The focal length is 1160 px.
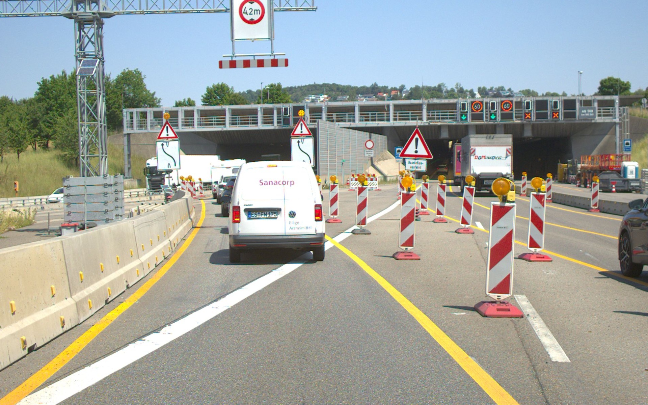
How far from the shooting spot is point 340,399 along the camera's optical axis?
8.13 metres

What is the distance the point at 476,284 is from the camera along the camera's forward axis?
1680cm

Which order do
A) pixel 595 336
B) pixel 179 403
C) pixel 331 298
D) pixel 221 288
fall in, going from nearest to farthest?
pixel 179 403, pixel 595 336, pixel 331 298, pixel 221 288

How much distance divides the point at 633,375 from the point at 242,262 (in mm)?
12228

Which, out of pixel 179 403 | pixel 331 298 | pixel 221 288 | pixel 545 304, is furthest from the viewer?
pixel 221 288

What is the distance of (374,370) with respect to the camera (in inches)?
370

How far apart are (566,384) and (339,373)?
1.74 metres

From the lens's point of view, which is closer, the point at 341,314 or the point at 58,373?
the point at 58,373

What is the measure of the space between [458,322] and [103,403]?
5.43 m

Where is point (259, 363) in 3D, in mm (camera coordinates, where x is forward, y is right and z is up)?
(9587, -516, -1359)

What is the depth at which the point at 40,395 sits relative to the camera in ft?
26.8

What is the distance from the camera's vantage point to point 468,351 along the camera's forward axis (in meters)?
10.3

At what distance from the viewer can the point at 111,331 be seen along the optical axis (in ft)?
38.4

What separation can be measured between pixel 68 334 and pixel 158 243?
29.2 ft

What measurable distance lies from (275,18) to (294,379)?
83.2ft

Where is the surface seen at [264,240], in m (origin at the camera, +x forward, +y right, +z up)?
(20.00, -0.99, -0.72)

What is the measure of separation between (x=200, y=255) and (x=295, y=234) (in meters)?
3.72

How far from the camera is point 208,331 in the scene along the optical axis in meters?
11.7

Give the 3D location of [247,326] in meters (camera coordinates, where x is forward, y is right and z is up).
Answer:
(11.97, -0.77, -1.32)

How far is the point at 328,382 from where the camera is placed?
346 inches

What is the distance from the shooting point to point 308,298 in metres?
14.6

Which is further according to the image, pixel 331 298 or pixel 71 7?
pixel 71 7

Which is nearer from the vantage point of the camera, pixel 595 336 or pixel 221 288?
pixel 595 336
